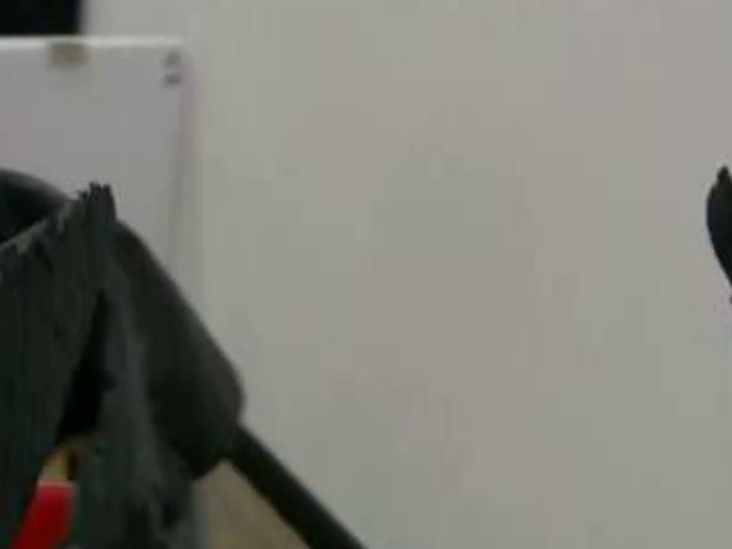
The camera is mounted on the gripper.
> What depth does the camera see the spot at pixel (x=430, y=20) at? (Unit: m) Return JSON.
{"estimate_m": 0.721}
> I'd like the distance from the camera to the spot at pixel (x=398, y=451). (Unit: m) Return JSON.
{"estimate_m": 0.831}
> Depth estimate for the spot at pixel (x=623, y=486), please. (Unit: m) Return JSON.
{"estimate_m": 0.666}
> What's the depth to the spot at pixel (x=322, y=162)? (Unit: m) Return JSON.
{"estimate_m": 0.841}
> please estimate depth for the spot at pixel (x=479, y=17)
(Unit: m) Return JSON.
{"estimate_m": 0.687}
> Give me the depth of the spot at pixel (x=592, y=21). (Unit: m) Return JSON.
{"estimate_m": 0.619}
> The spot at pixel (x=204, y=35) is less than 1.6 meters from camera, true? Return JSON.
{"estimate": true}
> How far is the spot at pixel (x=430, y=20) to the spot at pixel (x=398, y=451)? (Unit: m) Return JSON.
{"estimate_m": 0.359}
